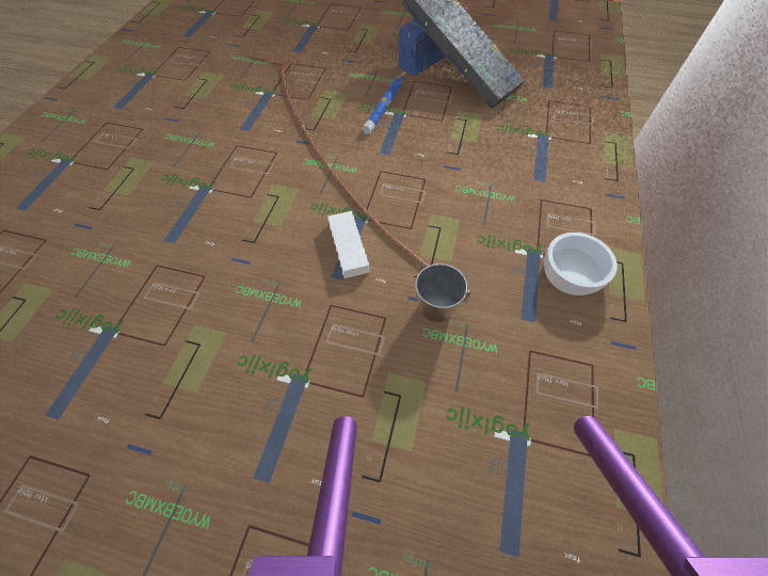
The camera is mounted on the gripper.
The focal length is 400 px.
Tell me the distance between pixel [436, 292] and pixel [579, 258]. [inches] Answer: 6.4
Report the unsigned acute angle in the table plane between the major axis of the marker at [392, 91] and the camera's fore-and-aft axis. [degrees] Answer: 23
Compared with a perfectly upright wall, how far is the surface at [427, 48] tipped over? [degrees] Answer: 0
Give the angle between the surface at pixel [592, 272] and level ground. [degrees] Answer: 0
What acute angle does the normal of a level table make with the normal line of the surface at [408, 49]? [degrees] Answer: 90
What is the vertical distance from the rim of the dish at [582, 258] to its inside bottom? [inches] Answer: 0.8
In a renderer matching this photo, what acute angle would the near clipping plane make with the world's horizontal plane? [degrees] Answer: 31
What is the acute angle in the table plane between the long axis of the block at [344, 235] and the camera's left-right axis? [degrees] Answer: 74
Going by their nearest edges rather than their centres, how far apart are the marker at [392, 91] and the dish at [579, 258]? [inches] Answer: 11.0
